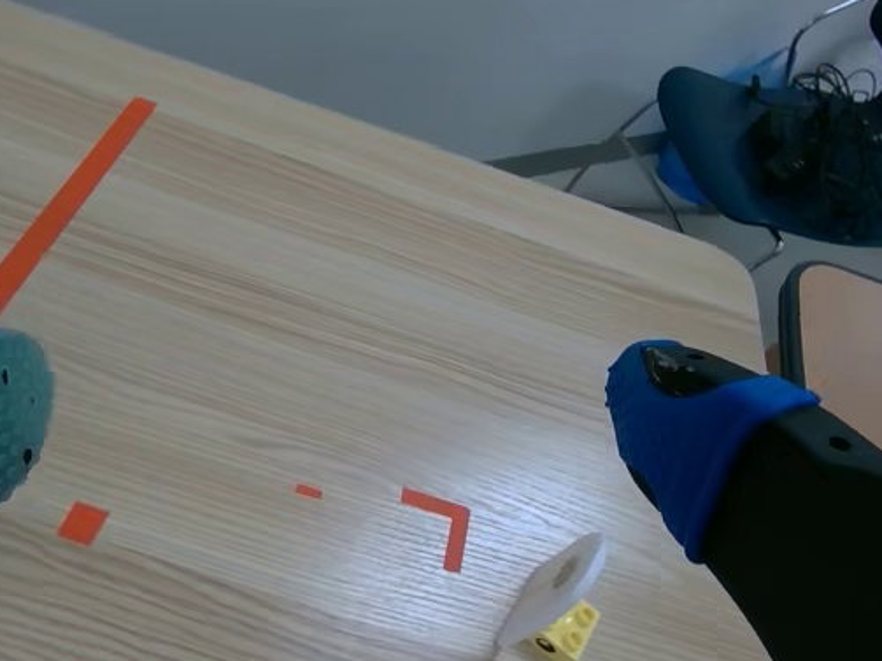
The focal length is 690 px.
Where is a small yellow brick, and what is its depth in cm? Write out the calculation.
Position in the image: (561, 642)
Endpoints: (544, 655), (598, 616)
Span in the image = √((598 - 544)² + (655 - 616)²) = 67 px
True span ≈ 3.6 cm
Depth = focal length · true span / span in the image = 690 · 3.6 / 67 = 37.1 cm
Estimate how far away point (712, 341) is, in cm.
55.2
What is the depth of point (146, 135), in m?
0.520
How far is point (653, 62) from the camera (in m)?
1.523
